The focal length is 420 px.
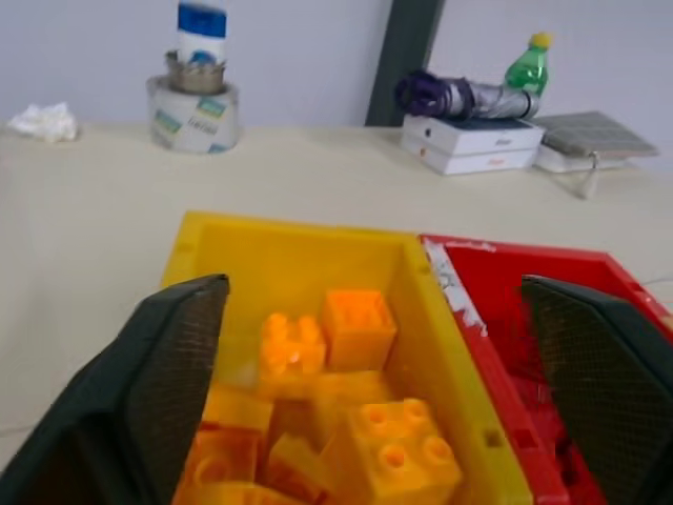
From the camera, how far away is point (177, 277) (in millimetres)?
167

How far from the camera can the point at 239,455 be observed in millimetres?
153

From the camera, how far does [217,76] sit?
0.414 metres

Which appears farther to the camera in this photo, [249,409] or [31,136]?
[31,136]

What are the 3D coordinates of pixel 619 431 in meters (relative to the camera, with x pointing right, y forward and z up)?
(0.045, 0.066, -0.029)

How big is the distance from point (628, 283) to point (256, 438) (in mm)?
209

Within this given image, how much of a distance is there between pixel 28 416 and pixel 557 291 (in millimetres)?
217

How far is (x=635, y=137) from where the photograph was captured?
0.653 meters

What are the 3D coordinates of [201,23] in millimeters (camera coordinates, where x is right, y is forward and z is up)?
(-127, 386, 217)

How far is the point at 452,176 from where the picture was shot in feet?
1.668

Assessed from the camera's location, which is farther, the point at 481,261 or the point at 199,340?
the point at 481,261

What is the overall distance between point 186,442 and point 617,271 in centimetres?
24.5

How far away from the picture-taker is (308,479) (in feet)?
0.490

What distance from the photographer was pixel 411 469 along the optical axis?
5.07 inches

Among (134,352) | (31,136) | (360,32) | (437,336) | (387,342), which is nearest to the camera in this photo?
(134,352)

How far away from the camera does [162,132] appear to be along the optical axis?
422 millimetres

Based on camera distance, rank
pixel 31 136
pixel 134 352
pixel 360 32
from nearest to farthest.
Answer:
1. pixel 134 352
2. pixel 31 136
3. pixel 360 32

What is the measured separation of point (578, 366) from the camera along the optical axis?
0.077 metres

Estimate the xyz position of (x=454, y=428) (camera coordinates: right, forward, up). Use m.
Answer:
(0.041, 0.144, -0.061)

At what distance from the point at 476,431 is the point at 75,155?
16.40 inches

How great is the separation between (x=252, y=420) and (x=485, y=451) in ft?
0.295

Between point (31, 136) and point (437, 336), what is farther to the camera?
point (31, 136)

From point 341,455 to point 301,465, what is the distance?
0.057 feet
